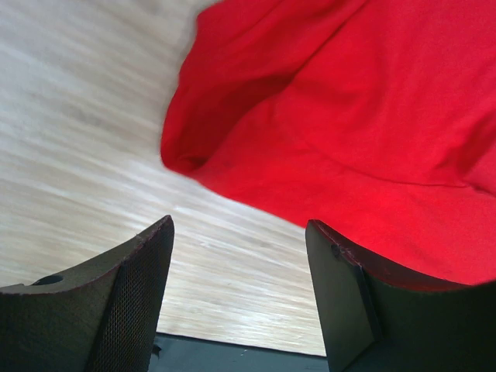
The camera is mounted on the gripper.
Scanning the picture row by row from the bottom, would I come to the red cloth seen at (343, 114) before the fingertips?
no

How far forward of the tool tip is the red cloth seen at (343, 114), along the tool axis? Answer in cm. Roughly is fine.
9 cm

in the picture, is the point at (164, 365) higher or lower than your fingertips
lower

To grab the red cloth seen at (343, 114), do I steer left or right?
right

